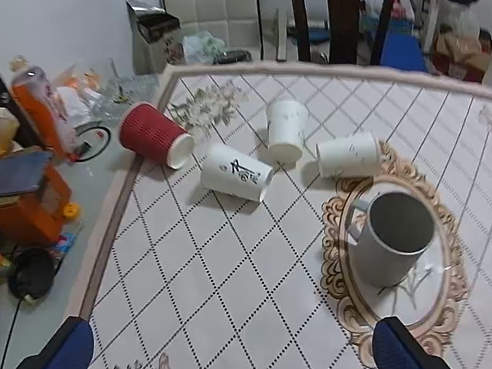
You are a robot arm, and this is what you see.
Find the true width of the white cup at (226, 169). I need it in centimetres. 5.9 cm wide.
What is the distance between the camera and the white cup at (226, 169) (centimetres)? It's about 46.4 cm away.
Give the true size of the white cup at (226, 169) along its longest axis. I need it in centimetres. 9.5 cm, roughly.
